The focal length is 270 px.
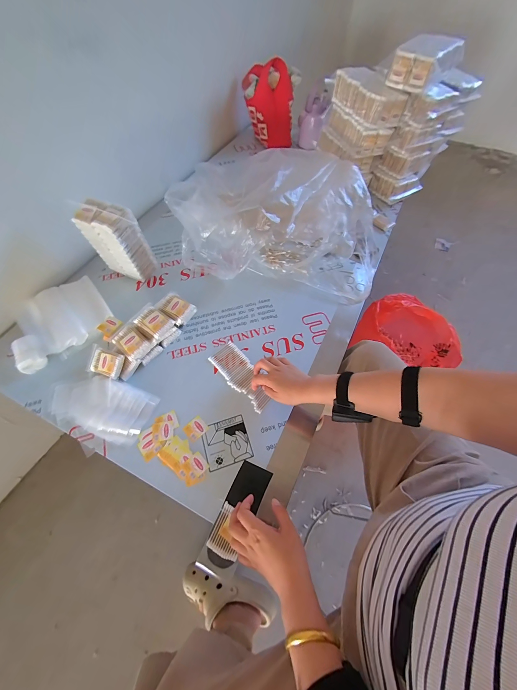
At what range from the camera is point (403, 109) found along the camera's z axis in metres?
0.750

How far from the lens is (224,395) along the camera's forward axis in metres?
0.599

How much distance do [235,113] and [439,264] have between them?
1.250 metres

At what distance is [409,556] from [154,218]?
1049 mm

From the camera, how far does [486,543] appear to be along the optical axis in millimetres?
195

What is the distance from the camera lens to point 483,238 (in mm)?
1610

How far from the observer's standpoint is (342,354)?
66.4 cm

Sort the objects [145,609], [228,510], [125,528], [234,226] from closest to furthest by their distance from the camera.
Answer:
[228,510], [234,226], [145,609], [125,528]

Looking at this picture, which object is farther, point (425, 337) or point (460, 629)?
point (425, 337)

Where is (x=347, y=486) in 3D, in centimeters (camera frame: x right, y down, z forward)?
(30.5, 48.3, 90.9)

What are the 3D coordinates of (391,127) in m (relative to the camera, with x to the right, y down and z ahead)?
(0.393, -0.643, 0.787)

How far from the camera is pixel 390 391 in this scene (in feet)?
1.286

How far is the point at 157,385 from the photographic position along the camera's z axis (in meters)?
0.597

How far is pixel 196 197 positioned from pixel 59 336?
19.13 inches

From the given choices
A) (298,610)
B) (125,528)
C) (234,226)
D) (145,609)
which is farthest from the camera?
(125,528)

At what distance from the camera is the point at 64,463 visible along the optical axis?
0.901 meters

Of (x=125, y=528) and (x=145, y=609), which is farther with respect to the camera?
(x=125, y=528)

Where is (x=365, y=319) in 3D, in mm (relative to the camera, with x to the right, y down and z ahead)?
(364, -88, 905)

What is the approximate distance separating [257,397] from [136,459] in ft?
0.892

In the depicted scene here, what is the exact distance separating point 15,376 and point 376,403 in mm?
743

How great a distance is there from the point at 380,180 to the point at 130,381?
103.1cm

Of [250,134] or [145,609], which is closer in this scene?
[145,609]

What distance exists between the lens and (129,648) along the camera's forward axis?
2.248ft
